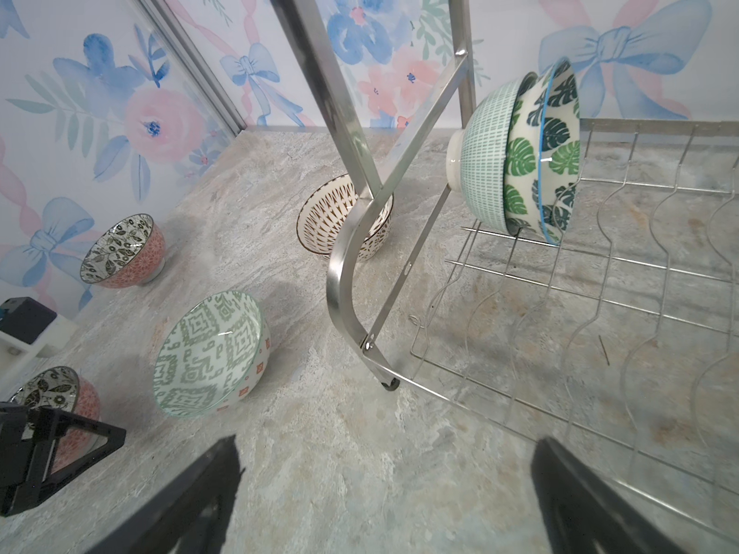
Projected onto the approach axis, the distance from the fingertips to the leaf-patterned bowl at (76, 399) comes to 17.5cm.
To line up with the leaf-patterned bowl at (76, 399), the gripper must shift left.
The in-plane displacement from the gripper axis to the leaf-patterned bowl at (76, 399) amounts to 31.8cm left and 16.2cm down.
